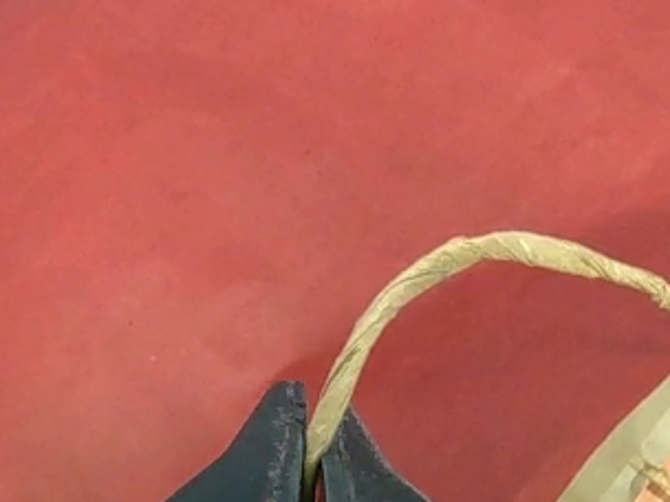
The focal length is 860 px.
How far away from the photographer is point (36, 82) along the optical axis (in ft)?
0.841

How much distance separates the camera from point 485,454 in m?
0.183

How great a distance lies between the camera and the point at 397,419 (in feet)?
0.638

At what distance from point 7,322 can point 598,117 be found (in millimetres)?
167

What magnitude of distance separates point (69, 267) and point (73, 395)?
0.118 ft

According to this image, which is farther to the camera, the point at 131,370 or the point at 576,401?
the point at 131,370

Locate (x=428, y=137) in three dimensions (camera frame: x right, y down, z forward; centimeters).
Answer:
(2.6, -3.1, 23.9)

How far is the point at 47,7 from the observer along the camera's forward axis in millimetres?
269

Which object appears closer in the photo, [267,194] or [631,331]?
[631,331]

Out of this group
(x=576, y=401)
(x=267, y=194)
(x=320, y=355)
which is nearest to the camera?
(x=576, y=401)

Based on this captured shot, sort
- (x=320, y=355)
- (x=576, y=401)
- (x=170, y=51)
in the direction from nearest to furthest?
(x=576, y=401), (x=320, y=355), (x=170, y=51)

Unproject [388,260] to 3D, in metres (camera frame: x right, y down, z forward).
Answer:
(0.014, 0.003, 0.224)

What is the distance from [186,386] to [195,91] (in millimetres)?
88

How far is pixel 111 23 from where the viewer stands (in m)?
0.264

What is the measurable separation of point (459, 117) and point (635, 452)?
0.543 ft

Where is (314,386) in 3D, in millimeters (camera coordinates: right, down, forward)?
(-5, 33, 211)

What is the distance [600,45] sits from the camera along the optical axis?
246 millimetres

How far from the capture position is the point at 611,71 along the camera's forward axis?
0.242 m

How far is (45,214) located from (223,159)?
0.169ft

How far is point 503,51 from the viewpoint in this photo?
249 millimetres

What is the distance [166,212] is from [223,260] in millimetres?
22

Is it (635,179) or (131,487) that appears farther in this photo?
(635,179)

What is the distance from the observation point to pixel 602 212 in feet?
0.735
